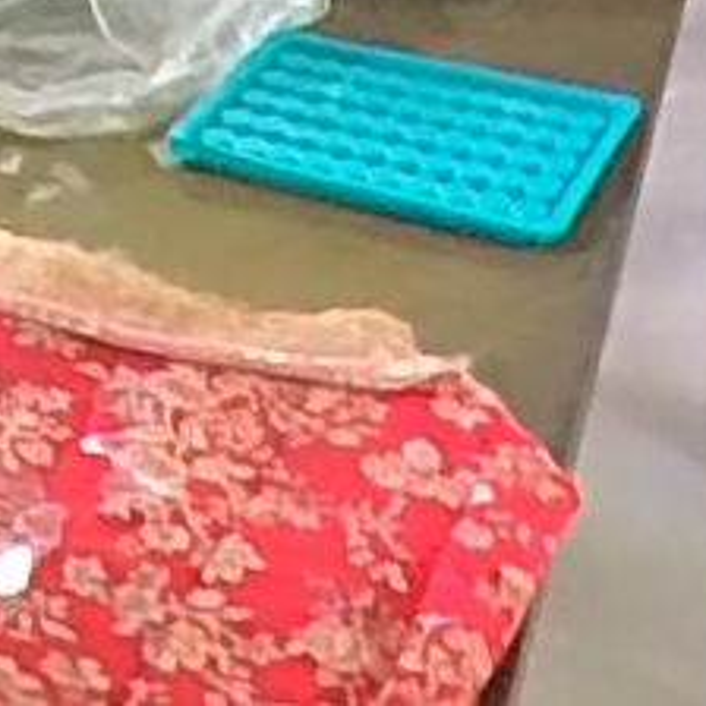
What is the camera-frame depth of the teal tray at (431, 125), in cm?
60.7
